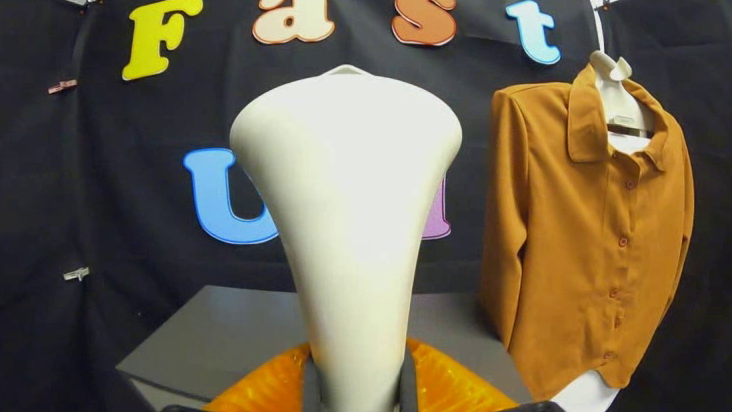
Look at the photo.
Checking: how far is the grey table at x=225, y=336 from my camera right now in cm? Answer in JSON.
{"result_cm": 45.1}
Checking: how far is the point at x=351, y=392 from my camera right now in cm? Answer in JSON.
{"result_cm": 10.1}
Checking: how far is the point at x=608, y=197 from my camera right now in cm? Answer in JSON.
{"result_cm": 38.9}
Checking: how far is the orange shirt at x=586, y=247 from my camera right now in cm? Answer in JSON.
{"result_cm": 40.3}
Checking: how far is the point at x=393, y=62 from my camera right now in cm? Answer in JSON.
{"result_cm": 86.2}
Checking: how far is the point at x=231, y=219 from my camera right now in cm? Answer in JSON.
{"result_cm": 90.7}
